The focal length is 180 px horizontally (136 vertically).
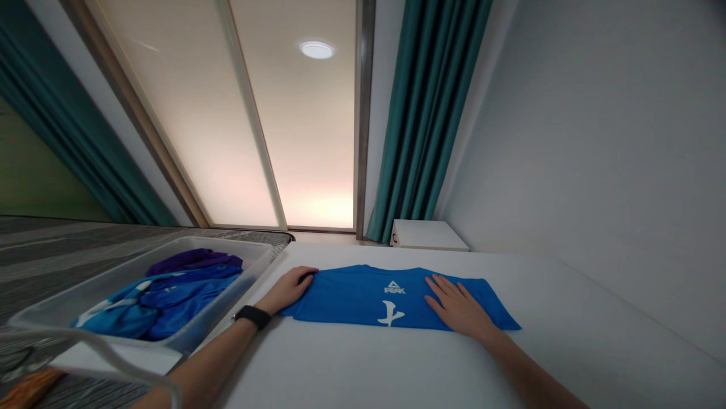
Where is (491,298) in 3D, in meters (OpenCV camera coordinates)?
(0.306, 0.286, 0.422)

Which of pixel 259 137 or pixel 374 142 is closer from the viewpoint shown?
pixel 374 142

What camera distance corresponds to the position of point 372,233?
1.66m

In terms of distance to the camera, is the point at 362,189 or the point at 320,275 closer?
the point at 320,275

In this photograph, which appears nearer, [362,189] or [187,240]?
[187,240]

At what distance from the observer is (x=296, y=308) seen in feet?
1.26

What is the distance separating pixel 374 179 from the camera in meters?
1.38

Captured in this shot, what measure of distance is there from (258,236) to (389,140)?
1.12 m

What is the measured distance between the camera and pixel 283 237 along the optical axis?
3.304 ft

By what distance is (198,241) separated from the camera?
0.57 meters

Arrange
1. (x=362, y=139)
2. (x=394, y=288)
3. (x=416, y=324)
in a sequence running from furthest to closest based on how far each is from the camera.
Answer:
(x=362, y=139), (x=394, y=288), (x=416, y=324)

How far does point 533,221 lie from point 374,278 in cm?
96.5

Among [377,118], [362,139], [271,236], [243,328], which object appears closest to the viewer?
[243,328]

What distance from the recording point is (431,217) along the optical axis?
58.40 inches

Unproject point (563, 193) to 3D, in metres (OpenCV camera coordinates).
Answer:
(0.944, -0.086, 0.841)

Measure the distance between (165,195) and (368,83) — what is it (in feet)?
7.81

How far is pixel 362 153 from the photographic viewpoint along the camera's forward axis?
1331mm

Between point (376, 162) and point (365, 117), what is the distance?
0.39m

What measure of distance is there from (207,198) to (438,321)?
2.36 meters

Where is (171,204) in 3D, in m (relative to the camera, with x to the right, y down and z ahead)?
(-2.068, -0.038, 1.926)

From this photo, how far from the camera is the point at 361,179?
1.47 metres

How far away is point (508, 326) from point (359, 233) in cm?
149.1

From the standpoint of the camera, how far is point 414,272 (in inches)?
19.74
